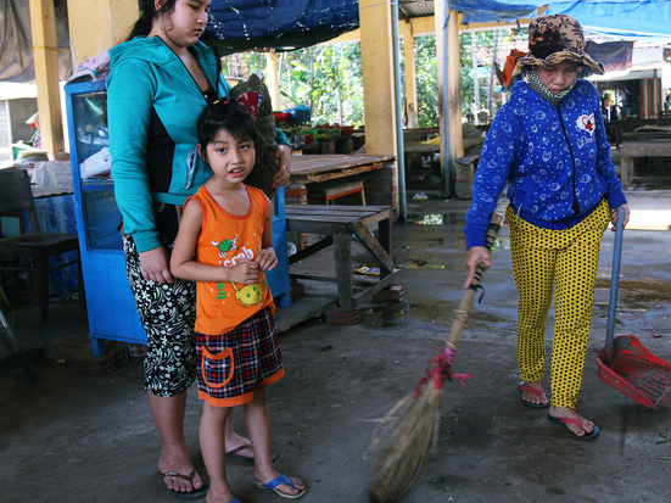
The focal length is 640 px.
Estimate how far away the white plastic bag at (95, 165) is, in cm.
349.2
